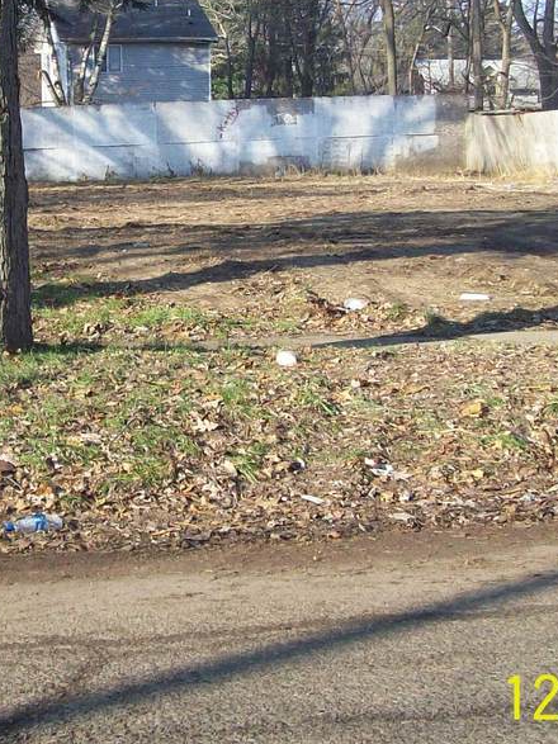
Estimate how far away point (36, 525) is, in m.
5.72
